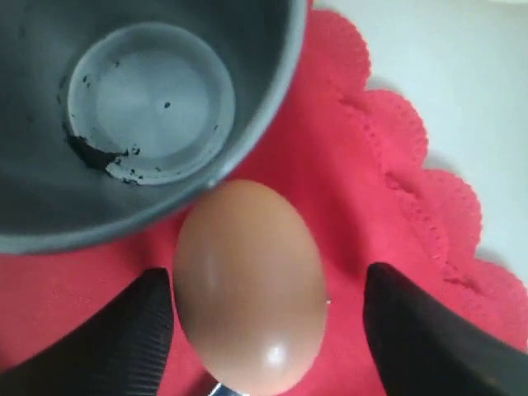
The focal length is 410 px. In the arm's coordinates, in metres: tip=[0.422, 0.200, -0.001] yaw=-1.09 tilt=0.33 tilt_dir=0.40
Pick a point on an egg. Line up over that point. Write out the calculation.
Egg: pixel (247, 280)
Where the gripper would land: (267, 295)
Error right in the image: about -0.007 m
Error up in the image: about 0.010 m
Image right, in the arm's axes = (cos(yaw), sin(yaw)) = (cos(-1.09), sin(-1.09)) = (0.462, -0.887)
Image up, in the arm's axes = (-sin(yaw), cos(yaw)) = (0.887, 0.462)
Move = error right * image right + error up * image up = -0.007 * (0.462, -0.887) + 0.010 * (0.887, 0.462) = (0.006, 0.011) m
Goal = tip + move = (0.422, 0.200) + (0.006, 0.011) = (0.428, 0.211) m
Distance to move = sqrt(0.006^2 + 0.011^2) = 0.013 m
Lined up to begin with (within 0.02 m)? 0.013 < 0.02, so yes
